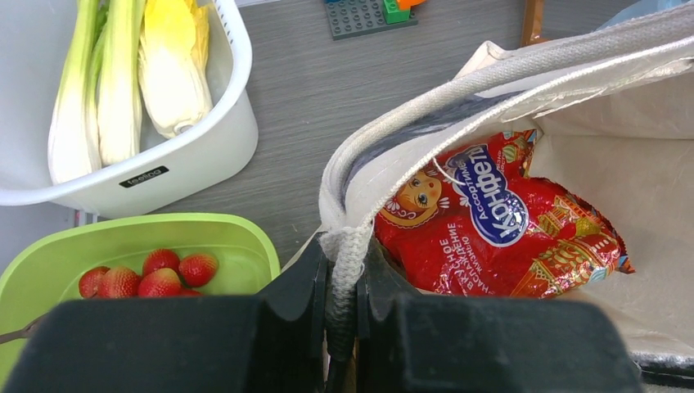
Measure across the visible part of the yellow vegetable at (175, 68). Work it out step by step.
Physical size ~ 8.1 cm
Edge pixels: (139, 70), (206, 67)
Size in the image = sqrt((206 - 139)**2 + (70 - 67)**2) = 67 px
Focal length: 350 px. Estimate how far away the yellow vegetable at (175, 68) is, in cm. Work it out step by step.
Distance = focal length * physical size / size in the image = 350 * 8.1 / 67 = 42.3 cm
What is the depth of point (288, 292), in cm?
8.3
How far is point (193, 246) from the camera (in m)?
0.385
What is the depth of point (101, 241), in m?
0.373
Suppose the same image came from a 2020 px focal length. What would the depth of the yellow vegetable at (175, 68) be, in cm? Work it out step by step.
Distance = focal length * physical size / size in the image = 2020 * 8.1 / 67 = 244.2 cm
